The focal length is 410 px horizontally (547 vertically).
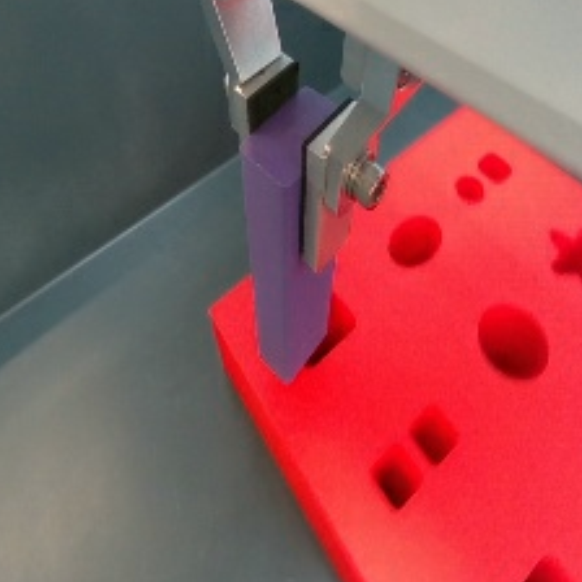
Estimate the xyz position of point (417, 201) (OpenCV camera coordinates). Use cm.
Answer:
(8.1, -4.4, 26.7)

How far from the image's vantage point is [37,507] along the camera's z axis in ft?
0.766

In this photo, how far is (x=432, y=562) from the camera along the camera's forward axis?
0.171 metres

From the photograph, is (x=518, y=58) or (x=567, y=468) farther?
(x=567, y=468)

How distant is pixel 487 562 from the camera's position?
0.171 meters

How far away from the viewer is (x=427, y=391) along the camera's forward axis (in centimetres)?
20.7

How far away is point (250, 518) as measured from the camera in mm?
228

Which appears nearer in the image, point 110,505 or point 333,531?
point 333,531

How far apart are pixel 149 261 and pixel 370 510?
222mm

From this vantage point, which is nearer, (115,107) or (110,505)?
(110,505)

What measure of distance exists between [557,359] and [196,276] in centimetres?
23.4

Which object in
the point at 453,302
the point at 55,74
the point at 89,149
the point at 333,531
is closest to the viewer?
the point at 333,531

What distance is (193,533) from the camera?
225mm

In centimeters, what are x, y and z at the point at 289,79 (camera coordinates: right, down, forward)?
(-0.1, -5.3, 13.6)

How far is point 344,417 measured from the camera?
0.663 ft

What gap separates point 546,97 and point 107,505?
0.835 ft

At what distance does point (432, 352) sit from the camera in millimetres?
216

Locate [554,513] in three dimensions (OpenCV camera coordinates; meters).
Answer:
(0.115, 0.073, 0.179)

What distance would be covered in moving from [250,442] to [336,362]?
2.84 inches

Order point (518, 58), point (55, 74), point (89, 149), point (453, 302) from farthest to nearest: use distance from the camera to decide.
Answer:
point (89, 149) → point (55, 74) → point (453, 302) → point (518, 58)

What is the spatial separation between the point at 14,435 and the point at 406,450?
244 millimetres

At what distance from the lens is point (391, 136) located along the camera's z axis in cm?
37.6

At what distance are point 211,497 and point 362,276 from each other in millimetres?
132
